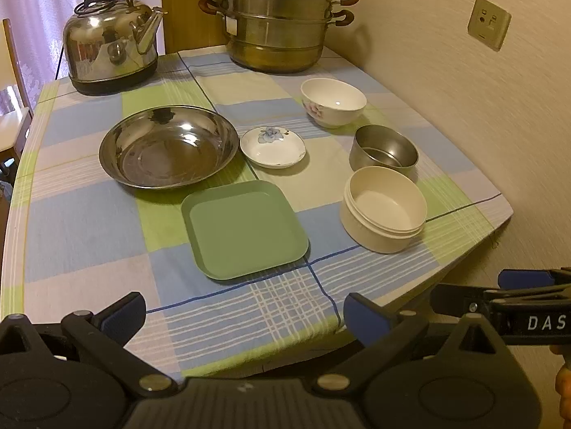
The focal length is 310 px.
Were the steel kettle exchanged with an item placed at the very middle of the picture, in which direction, left or right, would the steel kettle be carried?
=> Right
Would the steel kettle get closer to the centre if the camera's view shifted right?
=> No
